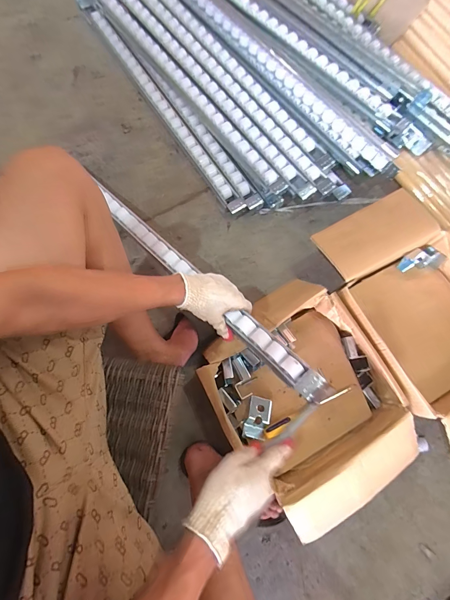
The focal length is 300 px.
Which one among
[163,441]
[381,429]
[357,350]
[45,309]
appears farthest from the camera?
[357,350]

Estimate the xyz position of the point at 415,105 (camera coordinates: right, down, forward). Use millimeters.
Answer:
(517, -528, 826)

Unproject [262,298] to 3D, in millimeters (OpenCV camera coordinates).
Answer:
(96, -5, 769)

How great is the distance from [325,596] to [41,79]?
5.377 feet

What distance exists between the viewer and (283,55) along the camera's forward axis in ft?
2.797

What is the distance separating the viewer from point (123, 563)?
0.373m

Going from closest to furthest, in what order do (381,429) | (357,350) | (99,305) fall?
(99,305) < (381,429) < (357,350)

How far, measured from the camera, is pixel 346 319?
65.0 centimetres

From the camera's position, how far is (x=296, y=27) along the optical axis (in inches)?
33.73

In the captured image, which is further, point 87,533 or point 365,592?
point 365,592

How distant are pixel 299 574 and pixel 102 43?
151.4 centimetres

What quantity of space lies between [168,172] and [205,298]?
0.506 metres

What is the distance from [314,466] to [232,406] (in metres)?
0.198

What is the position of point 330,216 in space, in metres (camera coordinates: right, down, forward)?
(0.295, -0.235, 0.855)

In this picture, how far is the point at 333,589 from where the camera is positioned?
620mm

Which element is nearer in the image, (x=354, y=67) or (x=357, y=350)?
(x=357, y=350)

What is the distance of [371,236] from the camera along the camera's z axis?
0.698 meters

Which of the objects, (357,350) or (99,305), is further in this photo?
(357,350)

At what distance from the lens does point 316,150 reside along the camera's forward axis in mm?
827

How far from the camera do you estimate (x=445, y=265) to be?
2.512ft

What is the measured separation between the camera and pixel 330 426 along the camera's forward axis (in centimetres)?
65.1

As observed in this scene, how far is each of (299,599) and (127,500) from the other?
467 millimetres

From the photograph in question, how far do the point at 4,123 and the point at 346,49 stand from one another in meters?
0.992
